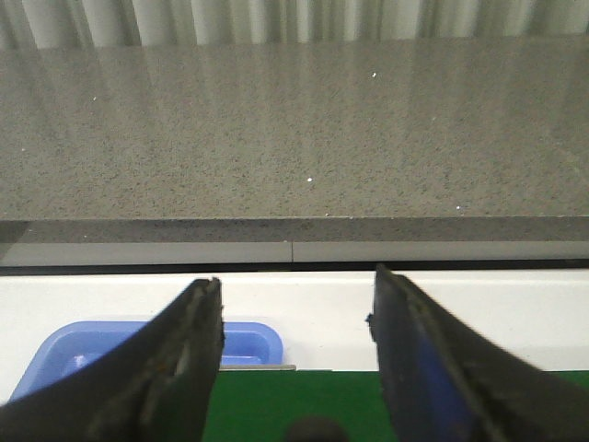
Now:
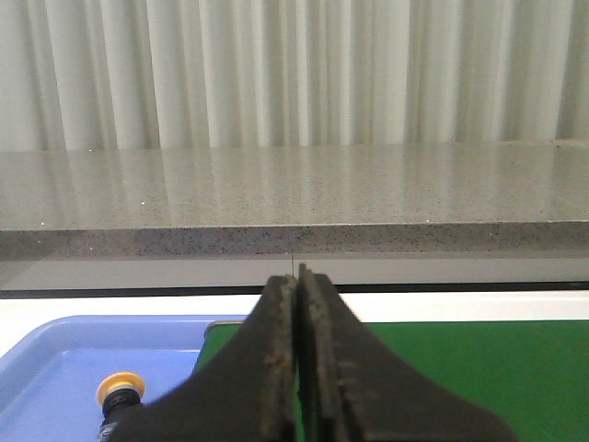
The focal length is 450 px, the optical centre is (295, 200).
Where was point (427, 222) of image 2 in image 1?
[432, 215]
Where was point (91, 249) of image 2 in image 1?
[87, 236]
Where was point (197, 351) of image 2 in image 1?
hidden
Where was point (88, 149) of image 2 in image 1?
[61, 45]
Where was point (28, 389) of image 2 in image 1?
hidden
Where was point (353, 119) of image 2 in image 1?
[360, 12]
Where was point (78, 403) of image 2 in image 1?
hidden
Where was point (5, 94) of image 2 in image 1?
out of view
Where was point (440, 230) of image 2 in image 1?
[444, 224]
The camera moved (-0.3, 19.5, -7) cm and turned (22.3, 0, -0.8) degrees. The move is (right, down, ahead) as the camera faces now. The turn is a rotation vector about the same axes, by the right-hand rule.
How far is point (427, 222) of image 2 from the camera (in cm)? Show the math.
Match in image 1: (432, 215)
Lens distortion: small
With the camera's turn undone = (432, 215) rotated by (-22.3, 0, 0.8) degrees = (444, 405)
Parallax in y = 405 - 222 = 183 px
Pixels from centre = 405 - 200 = 205 px
Depth = (focal length * move down - pixels from centre * move ahead) / parallax = (450 * 19.5 - 205 * (-7)) / 183 = (8775 - (-1435)) / 183 = 10210 / 183 = 55.8 cm
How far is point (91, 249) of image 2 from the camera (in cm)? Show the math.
Match in image 1: (87, 236)
Lens distortion: small
With the camera's turn undone = (87, 236) rotated by (-22.3, 0, 0.8) degrees = (61, 425)
Parallax in y = 425 - 249 = 176 px
Pixels from centre = 425 - 200 = 225 px
Depth = (focal length * move down - pixels from centre * move ahead) / parallax = (450 * 19.5 - 225 * (-7)) / 176 = (8775 - (-1575)) / 176 = 10350 / 176 = 58.8 cm
